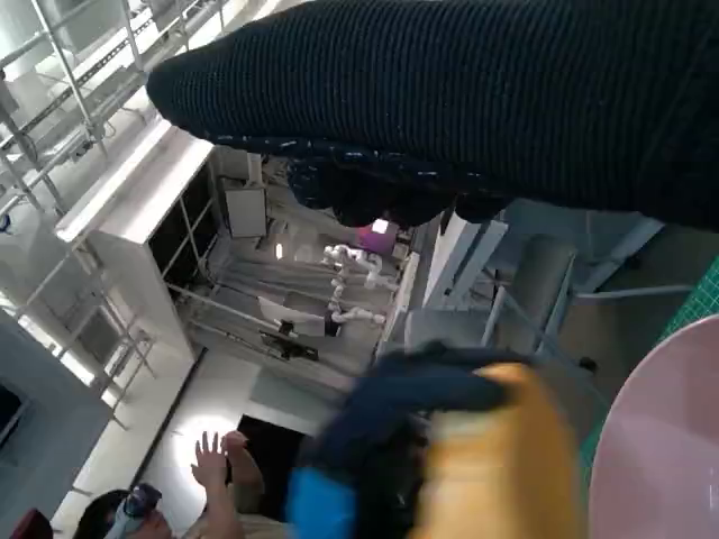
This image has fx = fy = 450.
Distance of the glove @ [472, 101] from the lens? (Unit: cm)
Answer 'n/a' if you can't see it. 7.5 cm.
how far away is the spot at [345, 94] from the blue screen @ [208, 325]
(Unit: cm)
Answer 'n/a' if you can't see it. n/a
